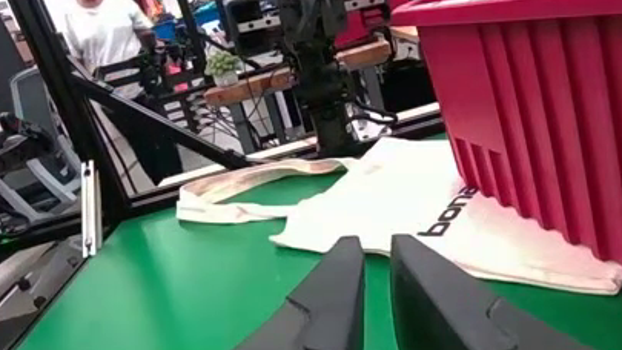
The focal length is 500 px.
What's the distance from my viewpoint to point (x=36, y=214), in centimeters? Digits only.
87.4
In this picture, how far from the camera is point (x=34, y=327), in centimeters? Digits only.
54.7
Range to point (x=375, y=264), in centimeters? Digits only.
44.5
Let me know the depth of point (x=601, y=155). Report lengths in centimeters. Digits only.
30.5
